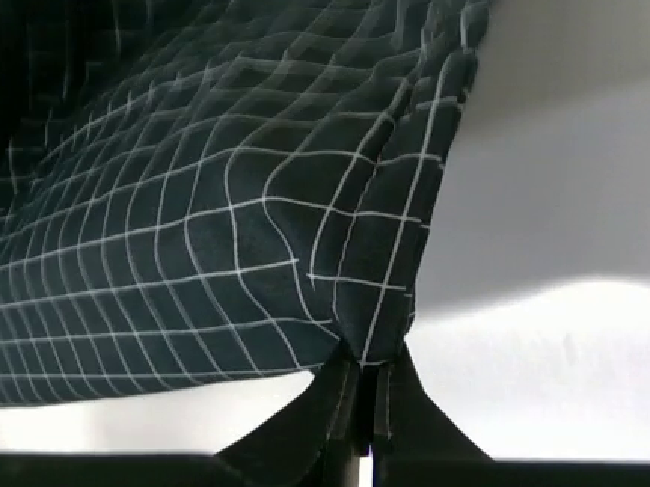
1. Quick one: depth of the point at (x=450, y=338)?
roughly 0.295 meters
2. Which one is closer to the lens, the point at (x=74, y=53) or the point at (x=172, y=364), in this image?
the point at (x=172, y=364)
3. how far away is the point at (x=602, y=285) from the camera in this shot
roughly 0.241 meters
